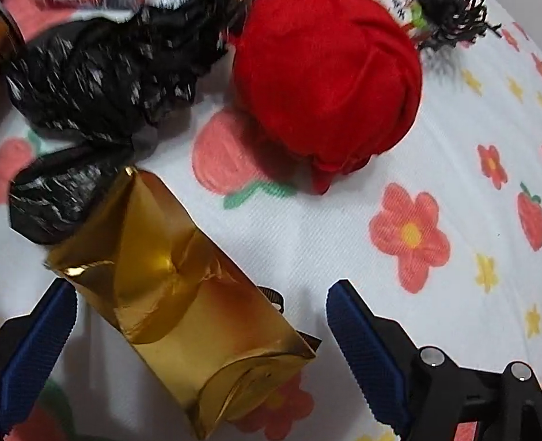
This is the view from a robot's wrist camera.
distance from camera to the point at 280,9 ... 113 millimeters
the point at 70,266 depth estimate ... 94 millimeters
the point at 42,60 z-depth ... 102 millimeters
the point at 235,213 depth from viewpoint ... 152 millimeters
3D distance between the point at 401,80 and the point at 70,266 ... 125 millimeters
